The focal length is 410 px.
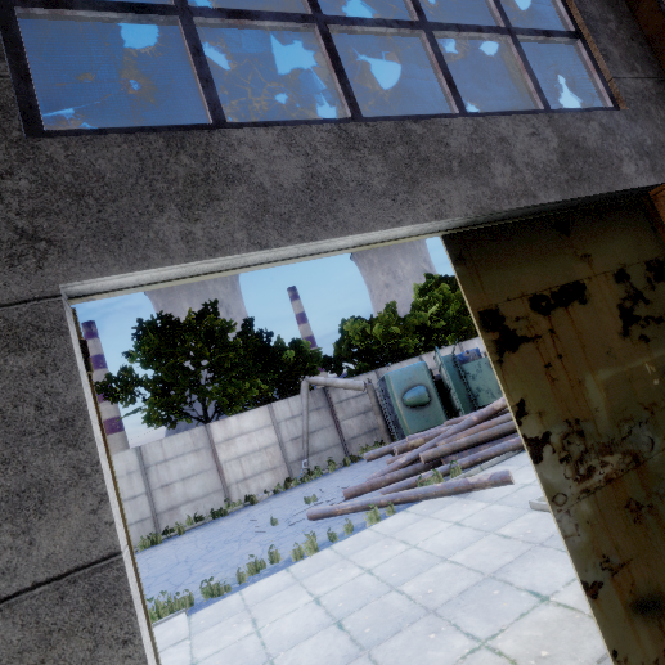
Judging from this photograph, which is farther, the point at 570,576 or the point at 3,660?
the point at 570,576

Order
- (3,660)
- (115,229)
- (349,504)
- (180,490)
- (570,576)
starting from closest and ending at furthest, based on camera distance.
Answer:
(3,660) → (115,229) → (570,576) → (349,504) → (180,490)

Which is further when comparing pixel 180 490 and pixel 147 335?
pixel 147 335

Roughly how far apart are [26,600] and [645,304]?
204 inches

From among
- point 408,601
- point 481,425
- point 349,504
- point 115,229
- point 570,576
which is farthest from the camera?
point 481,425

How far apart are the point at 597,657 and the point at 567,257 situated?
3.68 metres

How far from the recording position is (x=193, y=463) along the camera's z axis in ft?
57.5

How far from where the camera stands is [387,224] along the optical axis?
301cm

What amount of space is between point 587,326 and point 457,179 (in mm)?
1778

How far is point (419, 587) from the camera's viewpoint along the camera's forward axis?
19.9 feet

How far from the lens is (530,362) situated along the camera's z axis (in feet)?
11.2

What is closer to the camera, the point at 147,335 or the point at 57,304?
the point at 57,304

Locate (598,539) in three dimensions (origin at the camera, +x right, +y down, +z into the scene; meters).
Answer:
(2.02, 1.57, 3.17)

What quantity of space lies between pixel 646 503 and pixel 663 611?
768 millimetres

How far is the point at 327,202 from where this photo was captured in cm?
288

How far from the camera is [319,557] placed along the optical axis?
854cm

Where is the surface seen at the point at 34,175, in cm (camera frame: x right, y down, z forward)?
(-166, -87, 225)

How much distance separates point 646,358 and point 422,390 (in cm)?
1309

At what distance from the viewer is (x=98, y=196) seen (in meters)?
2.34

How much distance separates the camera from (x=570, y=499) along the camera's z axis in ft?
10.4

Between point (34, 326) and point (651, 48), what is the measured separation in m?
7.04

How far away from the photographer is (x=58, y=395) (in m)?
2.01

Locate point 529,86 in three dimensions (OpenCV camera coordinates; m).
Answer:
(1.99, -2.49, 4.23)
